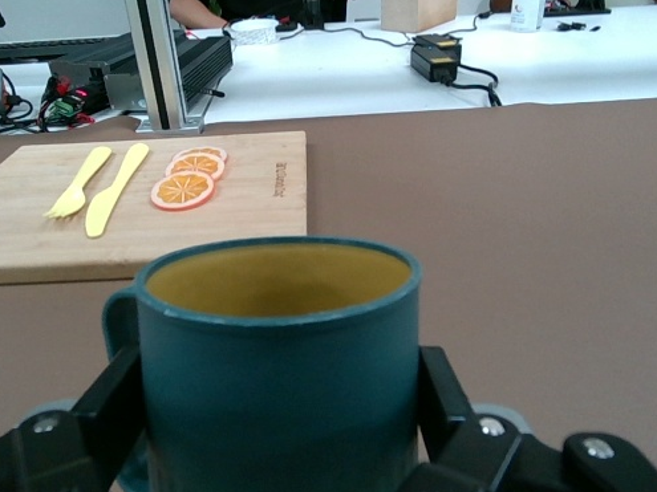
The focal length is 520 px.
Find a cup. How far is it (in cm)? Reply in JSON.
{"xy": [278, 341], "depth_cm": 10.4}
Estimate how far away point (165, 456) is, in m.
0.119
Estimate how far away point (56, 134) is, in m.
0.665
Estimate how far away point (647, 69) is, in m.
0.814
